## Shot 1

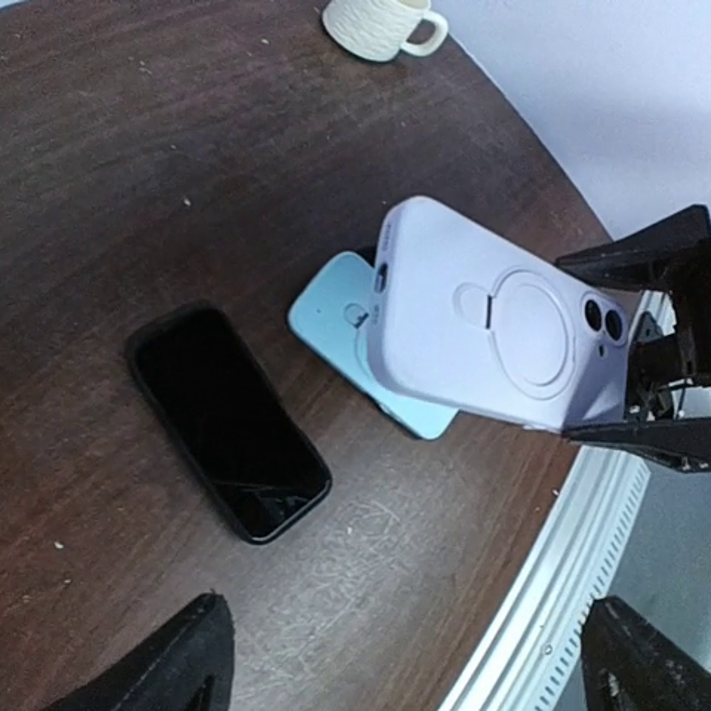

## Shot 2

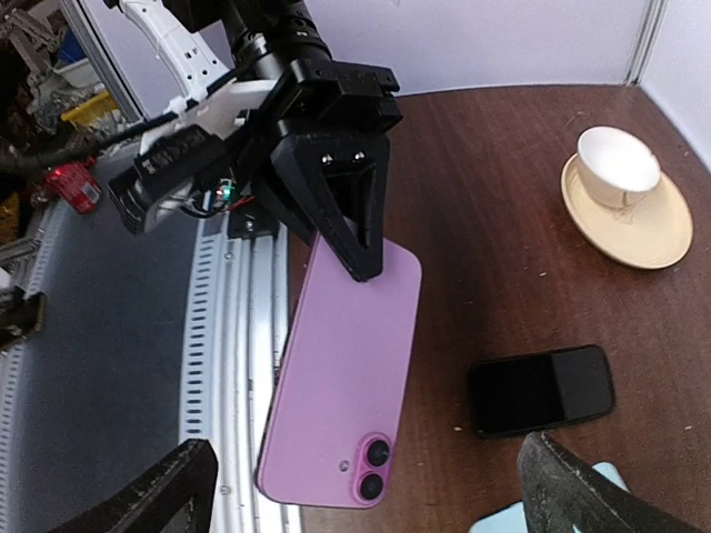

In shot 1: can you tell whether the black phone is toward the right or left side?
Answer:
left
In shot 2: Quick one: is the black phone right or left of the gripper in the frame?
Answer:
right
